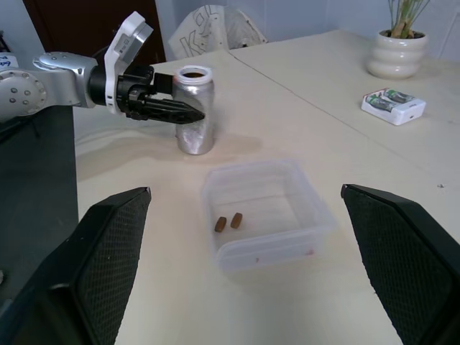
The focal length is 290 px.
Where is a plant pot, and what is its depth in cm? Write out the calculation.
Pixel: (395, 59)
Opposite edges: (374, 47), (420, 61)
Size in the image = sqrt((420 - 374)**2 + (61 - 47)**2) = 48 px
Physical size ~ 9.5 cm
Distance from the camera = focal length * physical size / size in the image = 290 * 9.5 / 48 = 57.4 cm
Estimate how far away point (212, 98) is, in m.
0.39
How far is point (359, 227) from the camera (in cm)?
9.1
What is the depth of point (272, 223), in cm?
30.6
